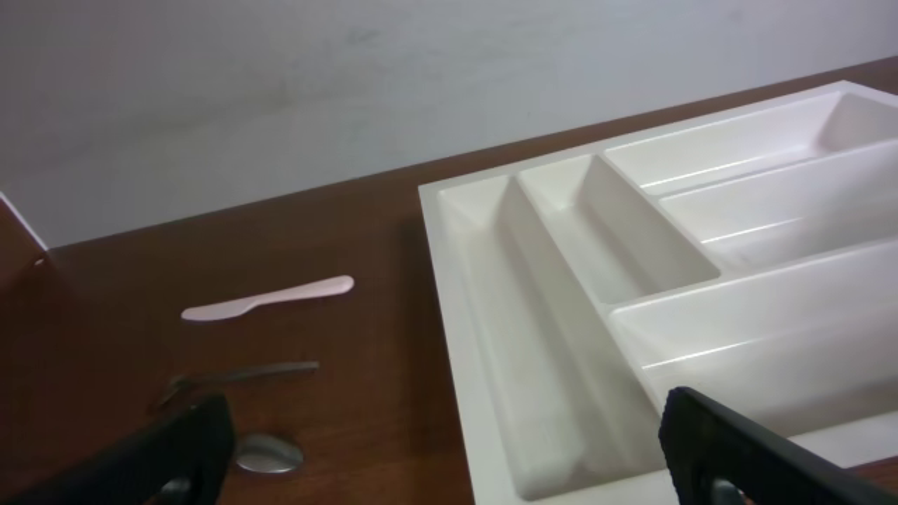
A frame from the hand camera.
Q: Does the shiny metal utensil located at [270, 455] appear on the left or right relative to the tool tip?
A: Left
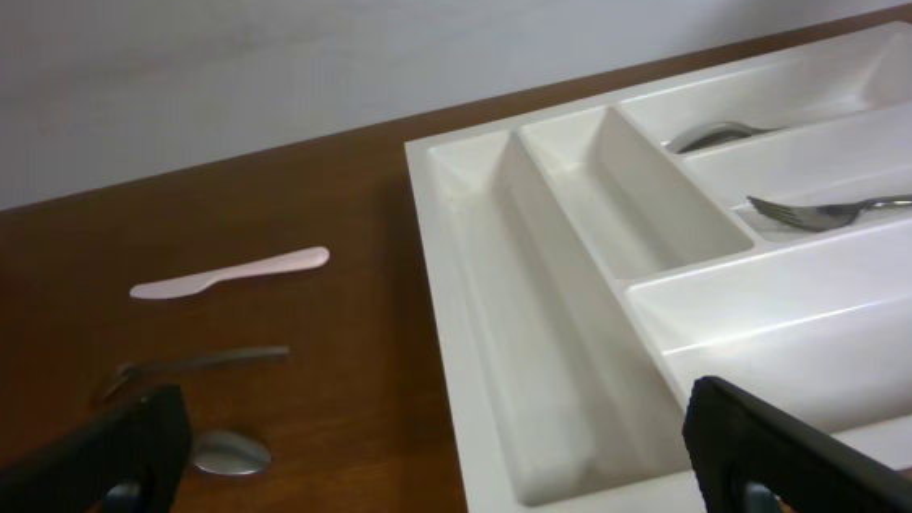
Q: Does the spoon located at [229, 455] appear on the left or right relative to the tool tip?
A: Left
